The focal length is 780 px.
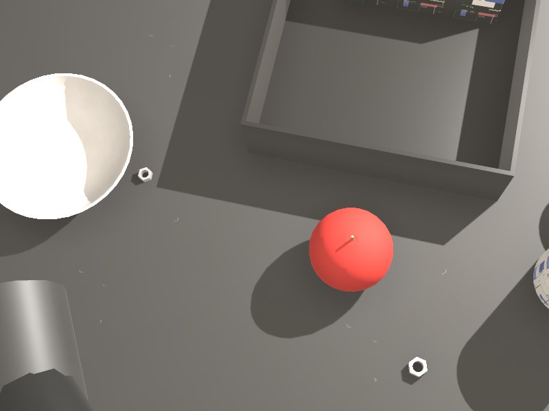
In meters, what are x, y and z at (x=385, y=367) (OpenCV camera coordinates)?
(0.106, 0.155, 0.746)

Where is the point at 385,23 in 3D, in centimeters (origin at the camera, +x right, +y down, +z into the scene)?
(12.1, -19.9, 85.5)

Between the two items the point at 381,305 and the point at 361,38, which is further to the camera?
the point at 361,38

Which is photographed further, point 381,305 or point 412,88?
point 412,88

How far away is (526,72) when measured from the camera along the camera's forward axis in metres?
0.749

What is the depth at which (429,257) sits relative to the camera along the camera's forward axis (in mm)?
776

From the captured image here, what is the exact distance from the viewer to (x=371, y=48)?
0.847 metres

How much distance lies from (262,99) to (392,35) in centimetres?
16.2

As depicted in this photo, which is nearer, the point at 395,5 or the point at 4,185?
the point at 4,185

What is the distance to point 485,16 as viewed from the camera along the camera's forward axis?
0.836m

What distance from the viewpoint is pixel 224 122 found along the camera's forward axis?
2.737 ft

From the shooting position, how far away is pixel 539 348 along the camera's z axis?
2.438 ft

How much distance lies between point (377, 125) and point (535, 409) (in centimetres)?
31.9

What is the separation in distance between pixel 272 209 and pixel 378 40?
0.223 meters

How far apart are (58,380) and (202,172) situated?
424mm

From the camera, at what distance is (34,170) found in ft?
2.711

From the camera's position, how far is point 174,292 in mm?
781

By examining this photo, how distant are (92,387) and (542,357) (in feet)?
1.417

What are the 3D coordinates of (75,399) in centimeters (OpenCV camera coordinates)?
(-10.5, 10.2, 41.1)

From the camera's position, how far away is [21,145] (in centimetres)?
83.0

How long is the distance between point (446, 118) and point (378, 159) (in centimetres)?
11.0
